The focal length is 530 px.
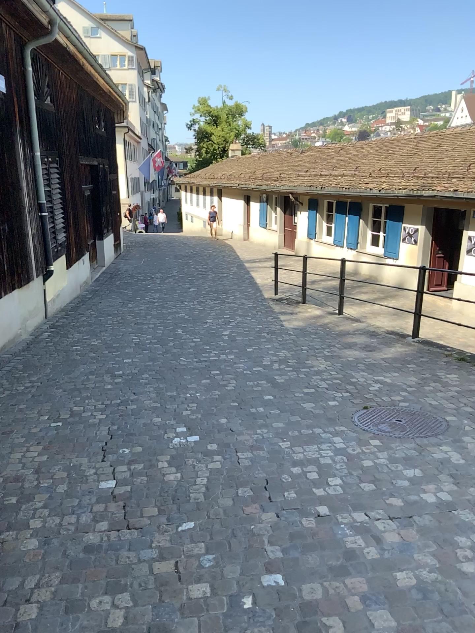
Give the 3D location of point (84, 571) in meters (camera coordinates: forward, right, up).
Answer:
(2.45, -0.72, -1.19)

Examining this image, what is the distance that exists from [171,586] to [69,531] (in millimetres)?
735

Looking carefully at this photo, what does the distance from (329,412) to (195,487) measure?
1.58 meters

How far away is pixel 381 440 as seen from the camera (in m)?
3.81

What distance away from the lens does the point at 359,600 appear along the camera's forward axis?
2.19 m

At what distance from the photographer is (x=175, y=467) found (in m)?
3.48

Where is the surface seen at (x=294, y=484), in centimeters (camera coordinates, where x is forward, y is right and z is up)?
(319, 34, -103)

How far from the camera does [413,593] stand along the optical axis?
7.31 feet

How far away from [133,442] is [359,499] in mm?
1713

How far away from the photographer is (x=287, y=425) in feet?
13.6

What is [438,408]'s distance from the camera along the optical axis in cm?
439

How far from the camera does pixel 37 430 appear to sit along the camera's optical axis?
419 cm

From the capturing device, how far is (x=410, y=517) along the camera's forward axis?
2.80 meters

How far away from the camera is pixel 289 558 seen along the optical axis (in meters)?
2.48

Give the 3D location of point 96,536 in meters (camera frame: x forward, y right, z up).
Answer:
(2.72, -0.73, -1.14)
